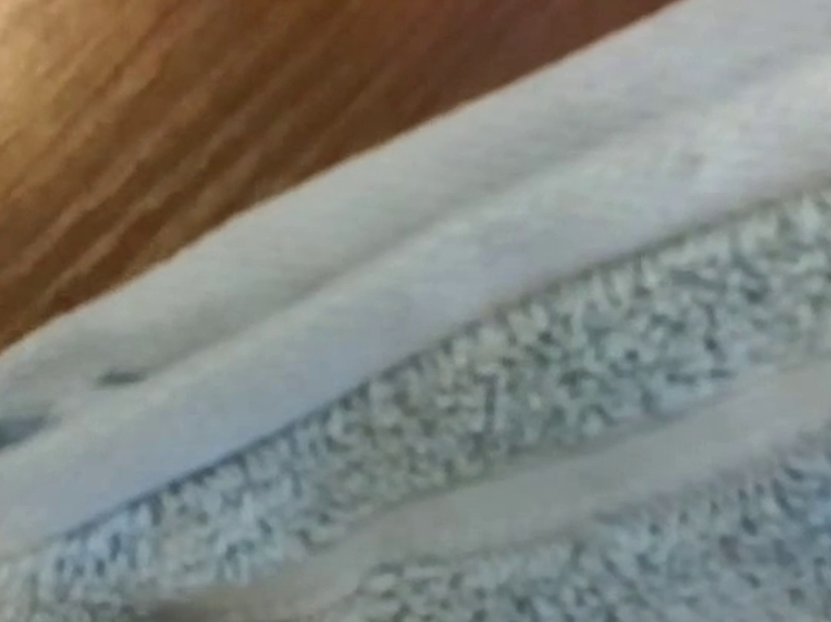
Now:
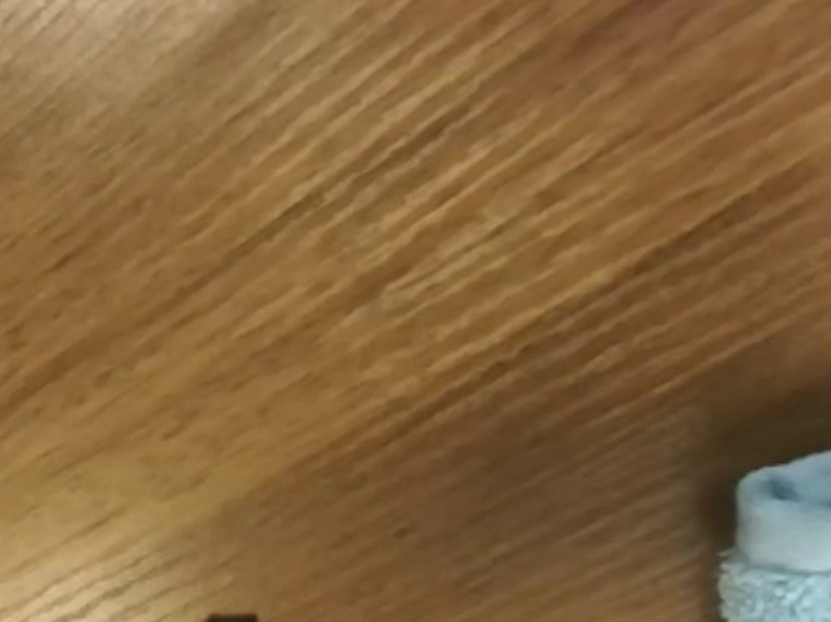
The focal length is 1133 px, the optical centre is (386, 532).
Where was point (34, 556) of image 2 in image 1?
out of view
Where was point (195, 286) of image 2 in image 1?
out of view
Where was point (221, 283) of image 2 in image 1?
out of view
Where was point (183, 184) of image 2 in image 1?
out of view
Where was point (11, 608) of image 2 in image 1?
out of view
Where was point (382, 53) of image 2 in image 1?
out of view
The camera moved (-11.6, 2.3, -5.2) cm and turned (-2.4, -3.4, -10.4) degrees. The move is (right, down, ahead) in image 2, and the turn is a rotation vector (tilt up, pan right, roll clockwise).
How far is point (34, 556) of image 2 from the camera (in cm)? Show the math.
In image 1: out of view, so can't triangulate
Depth by eye: about 24.9 cm
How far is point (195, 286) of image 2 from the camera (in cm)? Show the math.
In image 1: out of view, so can't triangulate
Depth by eye: about 21.3 cm
